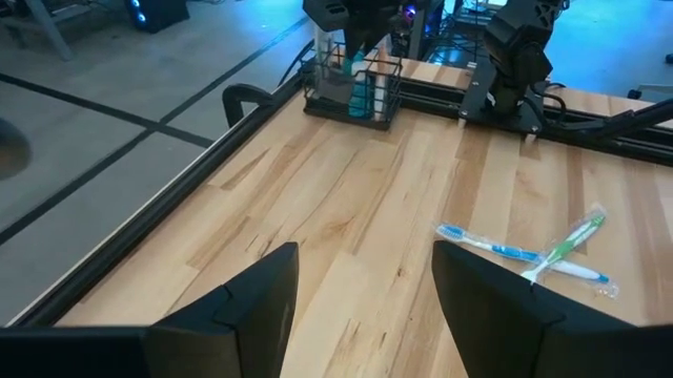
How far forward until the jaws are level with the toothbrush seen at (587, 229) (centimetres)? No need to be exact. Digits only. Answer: 27
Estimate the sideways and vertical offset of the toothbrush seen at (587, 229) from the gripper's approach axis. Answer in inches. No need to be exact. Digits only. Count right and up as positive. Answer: (+11, -5)
